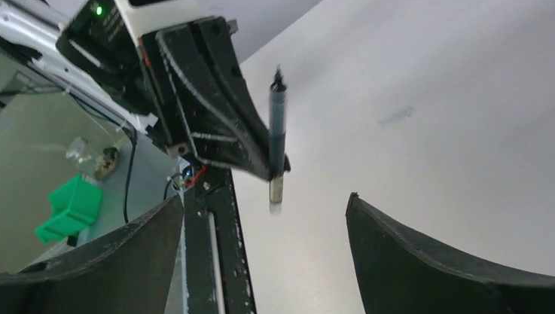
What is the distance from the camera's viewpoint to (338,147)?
0.507m

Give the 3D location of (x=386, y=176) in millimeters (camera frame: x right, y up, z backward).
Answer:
(145, -26, -436)

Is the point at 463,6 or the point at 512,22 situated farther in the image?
the point at 463,6

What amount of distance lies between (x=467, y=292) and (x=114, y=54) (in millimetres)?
298

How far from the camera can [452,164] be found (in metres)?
0.395

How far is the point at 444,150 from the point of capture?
409mm

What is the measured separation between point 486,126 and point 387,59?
8.19 inches

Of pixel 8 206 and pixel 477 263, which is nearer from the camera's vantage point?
pixel 477 263

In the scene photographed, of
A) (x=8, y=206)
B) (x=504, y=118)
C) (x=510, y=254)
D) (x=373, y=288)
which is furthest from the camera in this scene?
(x=8, y=206)

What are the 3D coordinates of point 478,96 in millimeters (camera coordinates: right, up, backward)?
(257, 78, -422)

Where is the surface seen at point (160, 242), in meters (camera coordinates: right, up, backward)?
(-0.041, -0.030, -0.113)

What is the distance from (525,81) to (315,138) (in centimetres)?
28.5

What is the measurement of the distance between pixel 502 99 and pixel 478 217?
158 millimetres

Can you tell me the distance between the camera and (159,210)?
116mm

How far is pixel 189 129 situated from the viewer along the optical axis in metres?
0.247

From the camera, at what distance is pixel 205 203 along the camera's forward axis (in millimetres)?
611

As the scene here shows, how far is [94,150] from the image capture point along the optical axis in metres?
0.908

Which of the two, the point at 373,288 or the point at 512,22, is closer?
the point at 373,288

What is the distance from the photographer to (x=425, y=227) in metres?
0.374

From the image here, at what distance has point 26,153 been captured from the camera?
132.9 cm

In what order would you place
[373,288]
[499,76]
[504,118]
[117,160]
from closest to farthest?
[373,288], [504,118], [499,76], [117,160]

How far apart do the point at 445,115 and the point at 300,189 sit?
225 mm

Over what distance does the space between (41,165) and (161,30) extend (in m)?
1.507
